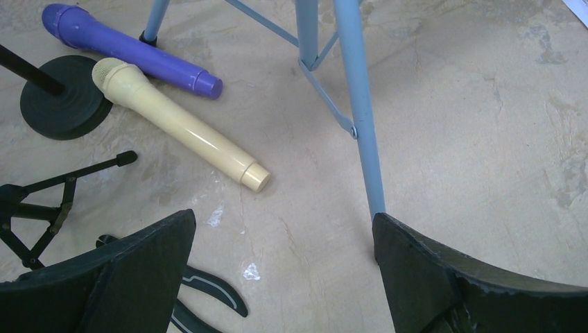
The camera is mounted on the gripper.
### From the camera's perspective, should a hand pushing the tan microphone at (121, 81) sideways toward the gripper start on its left or right side?
(1) left (2) right
(1)

### To keep a napkin apart from the purple microphone at (70, 23), which side of the photo, left or right, should it be placed on?
(1) left (2) right
(2)

### Compared with panning left, does panning the camera right carry more or less chance of the tan microphone at (121, 81) blocking the middle of the view?
(1) less (2) more
(1)

### On a round trip from its current spot to the purple microphone at (70, 23) and back, does the gripper's outbound leg head left in the camera view?
(1) yes (2) no
(1)

